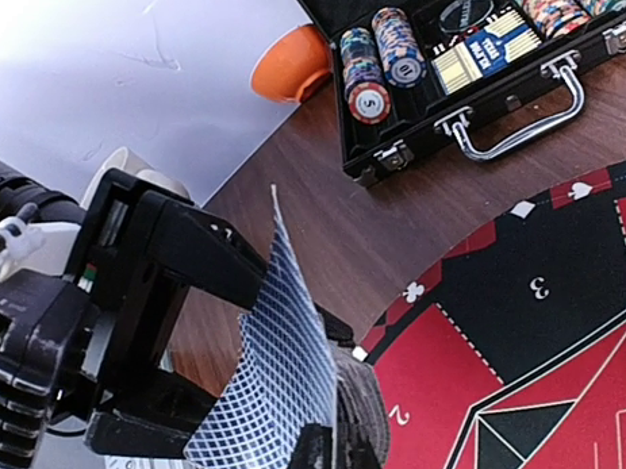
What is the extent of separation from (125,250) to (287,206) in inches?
12.65

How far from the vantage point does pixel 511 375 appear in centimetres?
23.9

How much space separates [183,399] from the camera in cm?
18.8

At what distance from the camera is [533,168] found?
296 mm

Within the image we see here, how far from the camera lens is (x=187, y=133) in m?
0.592

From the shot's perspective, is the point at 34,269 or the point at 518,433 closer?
the point at 34,269

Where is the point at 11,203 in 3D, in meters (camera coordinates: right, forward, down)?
(-0.123, 0.160, -0.010)

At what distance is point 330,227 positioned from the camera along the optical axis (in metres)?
0.404

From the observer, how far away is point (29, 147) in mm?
532

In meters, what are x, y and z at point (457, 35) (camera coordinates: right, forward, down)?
(0.136, 0.388, -0.185)

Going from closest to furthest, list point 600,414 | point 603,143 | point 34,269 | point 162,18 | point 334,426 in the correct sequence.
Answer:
point 334,426, point 34,269, point 600,414, point 603,143, point 162,18

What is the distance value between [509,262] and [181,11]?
463 mm

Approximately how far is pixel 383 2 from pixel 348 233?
277 millimetres

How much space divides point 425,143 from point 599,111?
141 millimetres

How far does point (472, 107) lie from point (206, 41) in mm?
356

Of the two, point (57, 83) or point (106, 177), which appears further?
point (57, 83)

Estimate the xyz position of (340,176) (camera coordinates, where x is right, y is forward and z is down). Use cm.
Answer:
(2.6, 43.2, -5.5)

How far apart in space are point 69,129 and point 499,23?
52.3 cm

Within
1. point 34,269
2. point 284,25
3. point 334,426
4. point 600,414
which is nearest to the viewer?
point 334,426

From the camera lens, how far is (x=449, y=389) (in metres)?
0.260

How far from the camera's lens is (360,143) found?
403mm

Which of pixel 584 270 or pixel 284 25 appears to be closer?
pixel 584 270

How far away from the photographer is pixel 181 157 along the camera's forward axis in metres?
0.609
